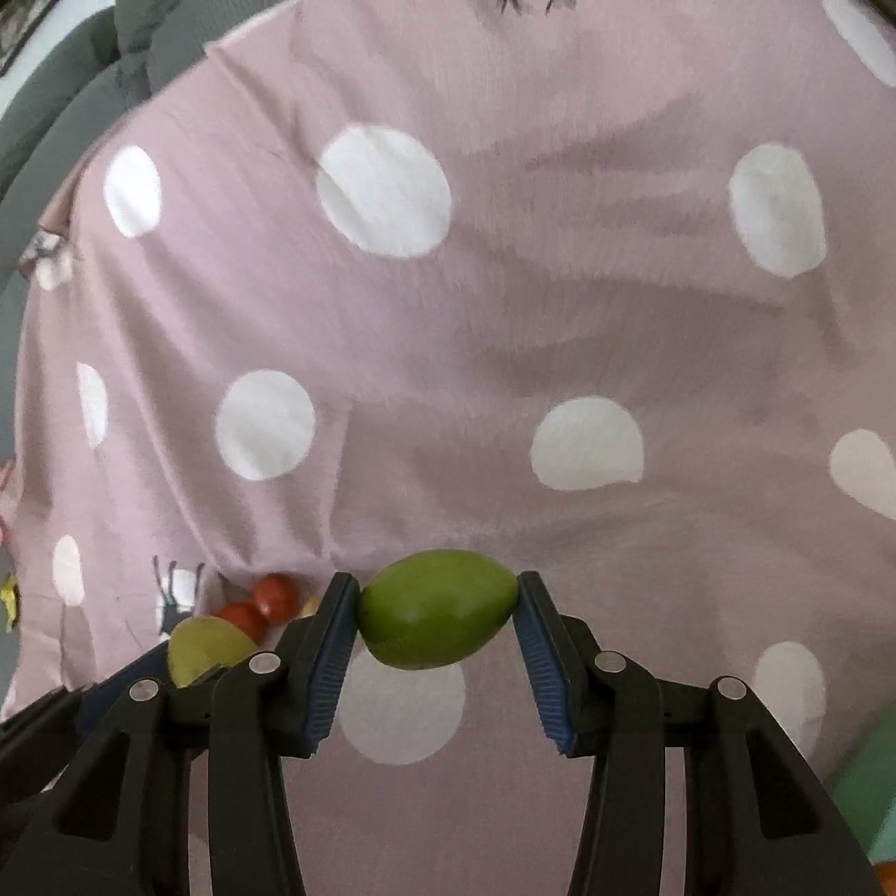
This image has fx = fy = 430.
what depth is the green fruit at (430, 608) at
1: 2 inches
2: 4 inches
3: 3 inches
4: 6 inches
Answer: 2
